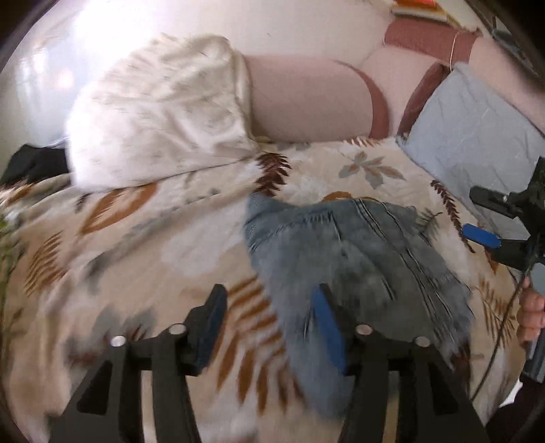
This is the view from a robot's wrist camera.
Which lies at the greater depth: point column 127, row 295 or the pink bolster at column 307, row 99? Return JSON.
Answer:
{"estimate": "pink bolster at column 307, row 99"}
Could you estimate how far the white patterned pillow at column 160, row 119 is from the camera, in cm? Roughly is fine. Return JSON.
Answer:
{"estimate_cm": 27}
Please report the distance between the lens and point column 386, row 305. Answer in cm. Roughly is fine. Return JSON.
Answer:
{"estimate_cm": 13}
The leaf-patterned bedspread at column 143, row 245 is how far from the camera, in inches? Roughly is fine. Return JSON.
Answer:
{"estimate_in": 9}
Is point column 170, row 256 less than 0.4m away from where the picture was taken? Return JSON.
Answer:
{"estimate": true}
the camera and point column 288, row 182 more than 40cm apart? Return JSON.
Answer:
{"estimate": false}
